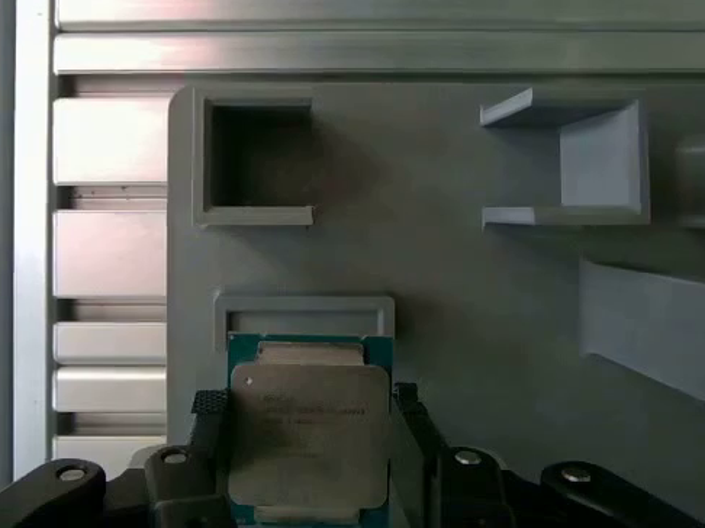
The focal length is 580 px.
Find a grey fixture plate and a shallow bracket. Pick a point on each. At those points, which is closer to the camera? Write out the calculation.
Grey fixture plate: at (408, 171), depth ≈ 19.7 cm
Shallow bracket: at (601, 129), depth ≈ 17.3 cm
Comparison: 17.3 < 19.7
Closer to the camera: shallow bracket
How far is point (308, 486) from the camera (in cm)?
15.1
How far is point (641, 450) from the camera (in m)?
0.195
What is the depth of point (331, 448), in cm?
15.1
